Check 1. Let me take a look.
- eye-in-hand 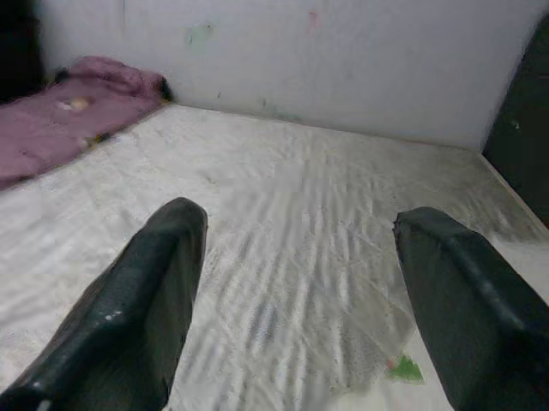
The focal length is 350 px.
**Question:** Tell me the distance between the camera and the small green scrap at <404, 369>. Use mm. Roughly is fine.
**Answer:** 385

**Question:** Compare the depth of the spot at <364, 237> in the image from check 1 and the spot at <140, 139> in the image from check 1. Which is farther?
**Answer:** spot at <140, 139> in the image from check 1

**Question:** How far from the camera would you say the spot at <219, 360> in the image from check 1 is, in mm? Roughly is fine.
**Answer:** 485

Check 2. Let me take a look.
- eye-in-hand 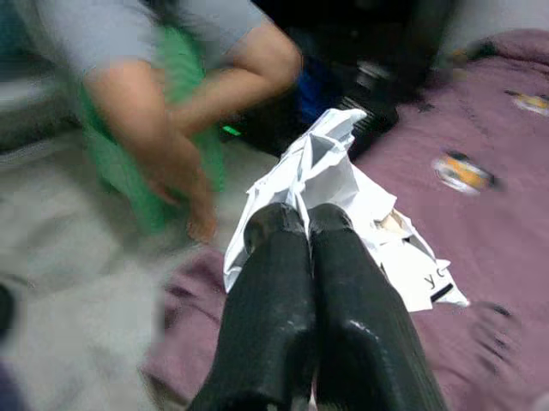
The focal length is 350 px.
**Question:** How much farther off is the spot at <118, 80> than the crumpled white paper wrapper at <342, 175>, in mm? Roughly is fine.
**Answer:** 497

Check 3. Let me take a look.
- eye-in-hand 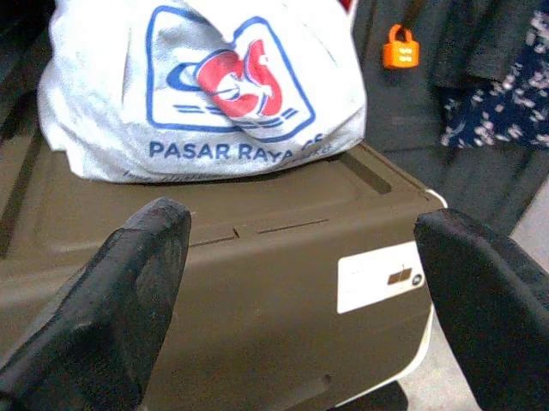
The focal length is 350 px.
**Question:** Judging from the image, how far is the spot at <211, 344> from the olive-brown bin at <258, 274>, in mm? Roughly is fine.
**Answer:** 62

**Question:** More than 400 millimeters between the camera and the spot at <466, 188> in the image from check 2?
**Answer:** Yes.

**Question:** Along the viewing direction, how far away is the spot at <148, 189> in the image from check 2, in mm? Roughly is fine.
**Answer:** 957

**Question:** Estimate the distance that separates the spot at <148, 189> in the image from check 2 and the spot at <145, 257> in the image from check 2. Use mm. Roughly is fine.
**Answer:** 204

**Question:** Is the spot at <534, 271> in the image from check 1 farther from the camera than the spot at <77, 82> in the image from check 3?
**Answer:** Yes.

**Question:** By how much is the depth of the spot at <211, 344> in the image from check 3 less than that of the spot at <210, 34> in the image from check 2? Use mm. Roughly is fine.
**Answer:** 533

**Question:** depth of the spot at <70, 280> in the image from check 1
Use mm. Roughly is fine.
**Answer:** 584

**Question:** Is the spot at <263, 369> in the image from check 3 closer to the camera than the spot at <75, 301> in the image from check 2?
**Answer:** Yes.

